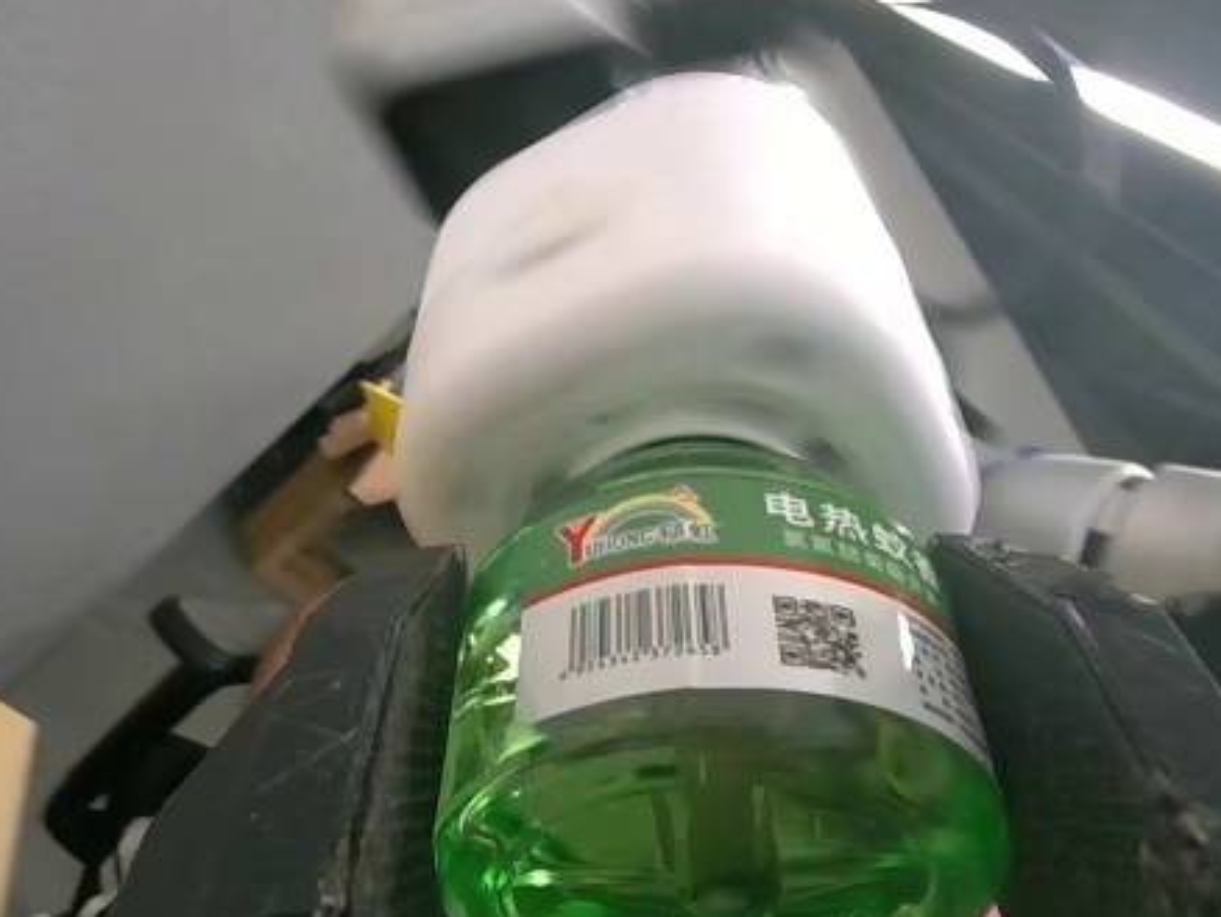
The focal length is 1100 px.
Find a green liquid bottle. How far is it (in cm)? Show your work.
Pixel: (723, 795)
Opposite edges: (452, 723), (977, 723)
Span in the image = 977 - 452 = 525 px
Real span ~ 3.7 cm
Depth = focal length * real span / span in the image = 1100 * 3.7 / 525 = 7.8 cm
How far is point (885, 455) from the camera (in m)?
0.106
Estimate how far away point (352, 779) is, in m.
0.064
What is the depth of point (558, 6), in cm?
14.3
